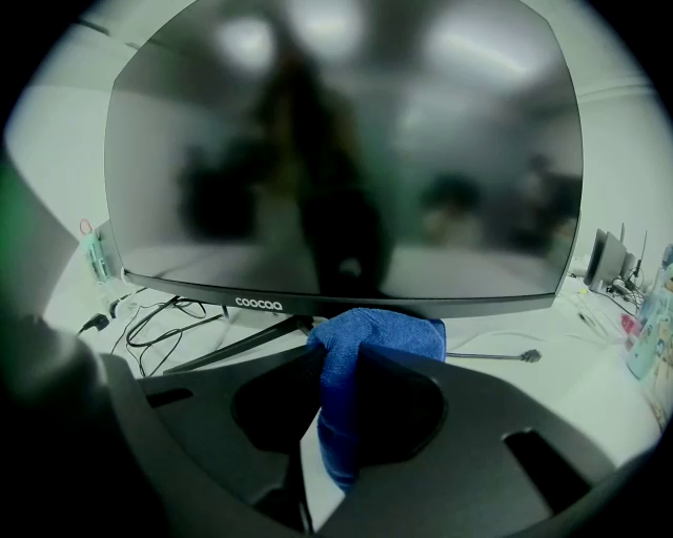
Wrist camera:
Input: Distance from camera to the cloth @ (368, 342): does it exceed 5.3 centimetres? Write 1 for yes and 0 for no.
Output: 1
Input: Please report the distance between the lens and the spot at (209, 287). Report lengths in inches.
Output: The estimated depth of the spot at (209, 287) from the camera is 5 inches.
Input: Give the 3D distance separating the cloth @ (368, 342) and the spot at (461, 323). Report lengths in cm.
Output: Measured in 3D, the distance from the cloth @ (368, 342) to the spot at (461, 323) is 23 centimetres.
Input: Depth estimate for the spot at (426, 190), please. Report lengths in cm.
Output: From where the picture was taken, the spot at (426, 190) is about 9 centimetres away.
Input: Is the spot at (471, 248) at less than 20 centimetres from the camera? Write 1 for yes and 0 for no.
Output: 1
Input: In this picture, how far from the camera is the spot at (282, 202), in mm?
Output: Seen from the camera, the spot at (282, 202) lies at a depth of 97 millimetres.
